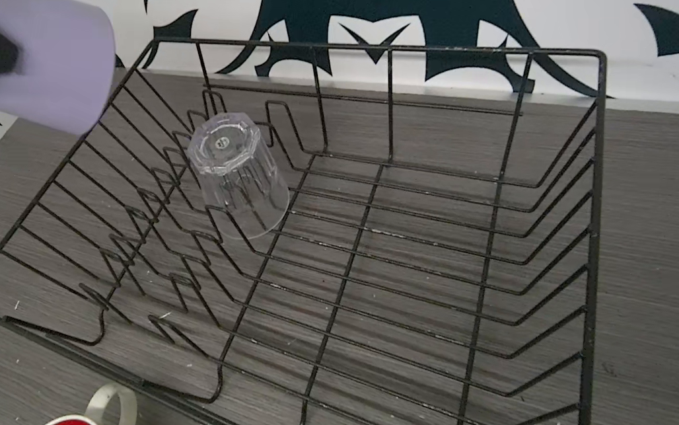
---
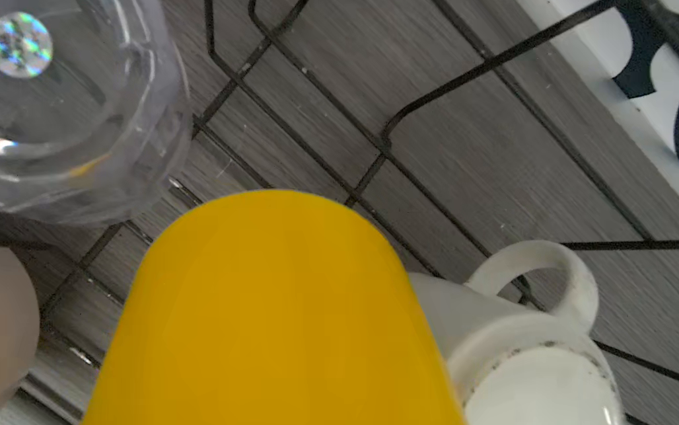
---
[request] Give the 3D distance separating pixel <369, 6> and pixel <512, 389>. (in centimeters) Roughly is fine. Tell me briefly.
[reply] About 19 centimeters, straight-line.
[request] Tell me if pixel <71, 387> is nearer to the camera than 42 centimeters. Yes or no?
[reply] Yes
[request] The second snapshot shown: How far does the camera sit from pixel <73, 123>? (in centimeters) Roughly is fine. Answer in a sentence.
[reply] It's 9 centimeters away.
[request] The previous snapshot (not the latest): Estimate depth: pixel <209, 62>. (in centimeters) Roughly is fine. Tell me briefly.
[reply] Looks like 66 centimeters.
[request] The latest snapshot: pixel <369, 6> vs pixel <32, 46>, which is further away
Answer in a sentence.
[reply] That's pixel <369, 6>.
